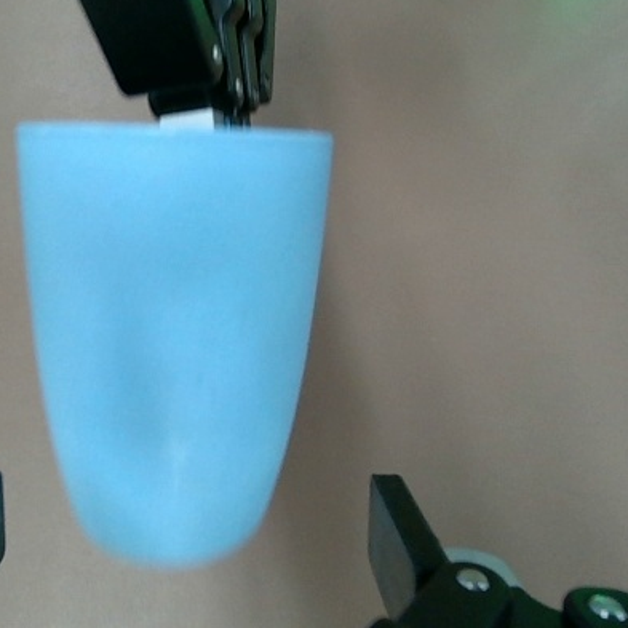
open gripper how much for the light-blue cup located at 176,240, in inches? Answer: 3.8 inches
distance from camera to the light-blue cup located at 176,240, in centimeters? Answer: 19.1 centimeters
